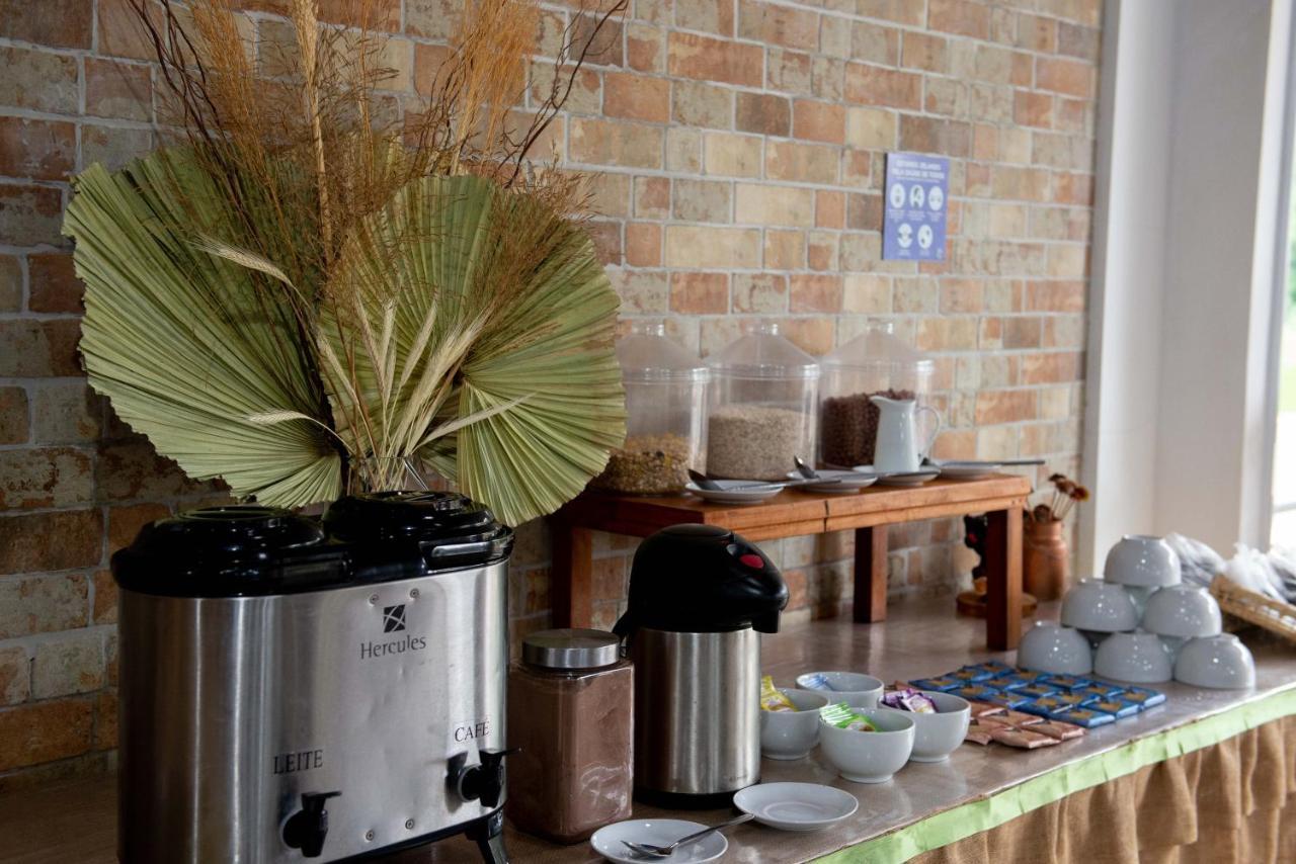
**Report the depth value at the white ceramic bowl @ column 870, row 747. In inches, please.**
101.2

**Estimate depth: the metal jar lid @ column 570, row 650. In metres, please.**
2.353

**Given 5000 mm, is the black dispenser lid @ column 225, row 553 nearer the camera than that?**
Yes.

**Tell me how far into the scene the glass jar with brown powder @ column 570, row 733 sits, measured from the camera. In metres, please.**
2.332

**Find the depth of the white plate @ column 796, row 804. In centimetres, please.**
248.9

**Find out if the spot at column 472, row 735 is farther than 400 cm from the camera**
No.

